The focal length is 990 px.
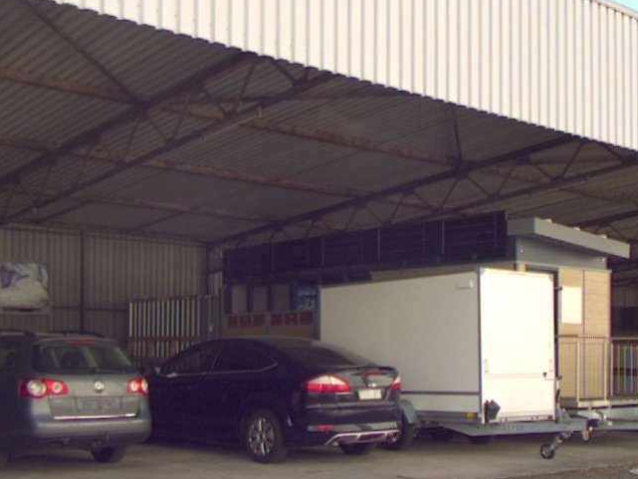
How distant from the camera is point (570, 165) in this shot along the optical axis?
70.6 ft

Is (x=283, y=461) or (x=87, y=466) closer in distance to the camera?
(x=87, y=466)

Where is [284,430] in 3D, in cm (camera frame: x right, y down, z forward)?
(-41, 215, 1138)

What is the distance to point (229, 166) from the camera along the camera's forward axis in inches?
765

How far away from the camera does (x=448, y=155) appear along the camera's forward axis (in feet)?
64.9

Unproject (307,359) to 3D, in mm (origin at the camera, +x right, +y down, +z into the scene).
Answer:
(-152, 1366, 11606)

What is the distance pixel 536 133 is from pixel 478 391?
7.65 m

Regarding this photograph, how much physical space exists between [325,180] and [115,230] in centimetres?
599

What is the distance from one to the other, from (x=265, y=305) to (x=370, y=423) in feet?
31.1

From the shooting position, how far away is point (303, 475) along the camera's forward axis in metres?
10.2

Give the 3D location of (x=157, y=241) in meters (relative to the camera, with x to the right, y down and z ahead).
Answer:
(-4.14, 0.05, 25.09)

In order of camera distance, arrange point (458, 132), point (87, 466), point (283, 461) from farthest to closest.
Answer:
1. point (458, 132)
2. point (283, 461)
3. point (87, 466)

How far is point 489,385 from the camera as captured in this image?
12676 millimetres

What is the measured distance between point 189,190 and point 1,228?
15.3 feet

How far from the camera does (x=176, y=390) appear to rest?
1283 centimetres

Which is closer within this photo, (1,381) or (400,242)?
(1,381)

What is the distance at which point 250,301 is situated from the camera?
19.4 meters

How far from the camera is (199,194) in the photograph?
21.5m

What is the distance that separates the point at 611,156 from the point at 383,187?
4594 millimetres

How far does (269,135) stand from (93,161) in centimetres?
343

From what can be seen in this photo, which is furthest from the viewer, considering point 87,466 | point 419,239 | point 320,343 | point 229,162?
point 229,162

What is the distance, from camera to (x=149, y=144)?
17.6 metres

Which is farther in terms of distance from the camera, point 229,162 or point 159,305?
point 159,305
